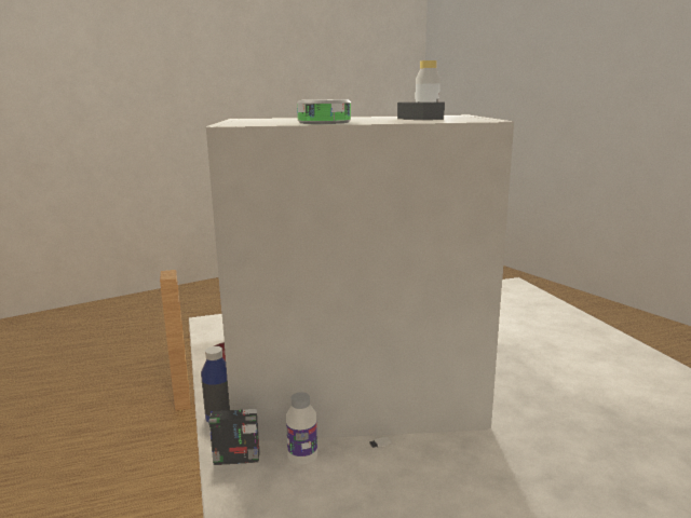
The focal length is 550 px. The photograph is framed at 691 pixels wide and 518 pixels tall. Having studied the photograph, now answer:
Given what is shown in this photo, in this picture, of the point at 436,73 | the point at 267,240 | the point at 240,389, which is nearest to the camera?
the point at 267,240

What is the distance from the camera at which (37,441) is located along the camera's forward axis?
2.461 meters

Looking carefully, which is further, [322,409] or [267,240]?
[322,409]

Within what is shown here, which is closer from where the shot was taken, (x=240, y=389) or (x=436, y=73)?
(x=240, y=389)

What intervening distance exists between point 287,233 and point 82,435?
2.166 meters

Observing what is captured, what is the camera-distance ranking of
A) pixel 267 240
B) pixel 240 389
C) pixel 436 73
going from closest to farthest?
pixel 267 240, pixel 240 389, pixel 436 73

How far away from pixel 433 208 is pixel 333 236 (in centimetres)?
16.3

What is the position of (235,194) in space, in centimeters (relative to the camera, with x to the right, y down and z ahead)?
(-16.6, -9.7, 82.9)

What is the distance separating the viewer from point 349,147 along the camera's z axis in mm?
819

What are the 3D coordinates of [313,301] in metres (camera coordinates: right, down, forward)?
(-0.052, 0.069, 0.887)

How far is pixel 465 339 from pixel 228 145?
0.498m

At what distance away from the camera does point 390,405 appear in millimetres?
952

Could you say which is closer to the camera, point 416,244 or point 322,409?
point 416,244

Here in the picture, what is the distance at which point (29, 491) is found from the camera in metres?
2.152

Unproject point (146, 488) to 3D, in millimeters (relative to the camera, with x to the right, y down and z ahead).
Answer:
(-788, 908, 2161)

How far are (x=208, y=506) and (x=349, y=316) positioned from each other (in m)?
0.354

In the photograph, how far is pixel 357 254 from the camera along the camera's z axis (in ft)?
2.849

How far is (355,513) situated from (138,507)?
5.260ft

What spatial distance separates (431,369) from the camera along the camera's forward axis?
937 mm

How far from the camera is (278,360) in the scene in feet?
2.999

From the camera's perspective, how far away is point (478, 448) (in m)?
0.929

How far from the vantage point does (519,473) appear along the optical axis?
86.8 cm

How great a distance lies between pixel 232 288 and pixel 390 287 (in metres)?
0.254
